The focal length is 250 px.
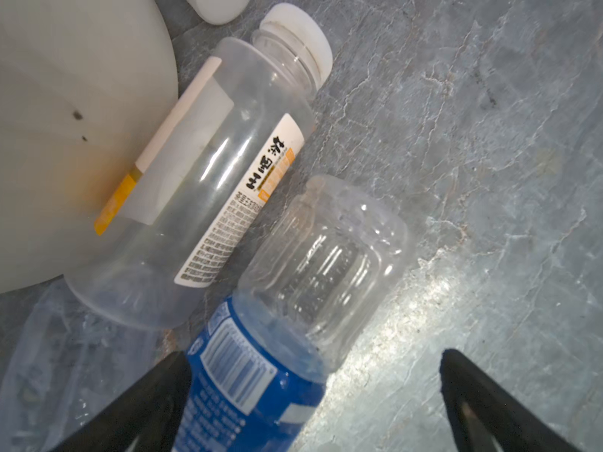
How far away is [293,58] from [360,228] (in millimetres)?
94

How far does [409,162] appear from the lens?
16.0 centimetres

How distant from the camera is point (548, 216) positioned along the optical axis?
0.16 m

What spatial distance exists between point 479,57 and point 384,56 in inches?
2.47

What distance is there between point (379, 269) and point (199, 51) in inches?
6.79

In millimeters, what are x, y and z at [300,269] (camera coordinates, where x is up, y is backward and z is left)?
(-25, -159, 0)

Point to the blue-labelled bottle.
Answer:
(287, 313)

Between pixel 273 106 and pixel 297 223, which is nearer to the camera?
pixel 273 106

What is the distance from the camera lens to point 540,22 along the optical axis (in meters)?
0.16

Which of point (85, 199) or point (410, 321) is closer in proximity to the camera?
point (85, 199)

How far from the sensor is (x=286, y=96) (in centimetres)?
11.1

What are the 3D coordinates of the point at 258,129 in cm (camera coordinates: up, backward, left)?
(3.8, -10.8, 1.8)

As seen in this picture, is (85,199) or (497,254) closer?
(85,199)

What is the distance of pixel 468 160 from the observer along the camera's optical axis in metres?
0.16

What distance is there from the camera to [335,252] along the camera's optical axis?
6.25 inches

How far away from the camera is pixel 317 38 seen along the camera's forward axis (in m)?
0.12

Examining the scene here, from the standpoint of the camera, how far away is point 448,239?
15.8 centimetres

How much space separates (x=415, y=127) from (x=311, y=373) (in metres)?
0.15
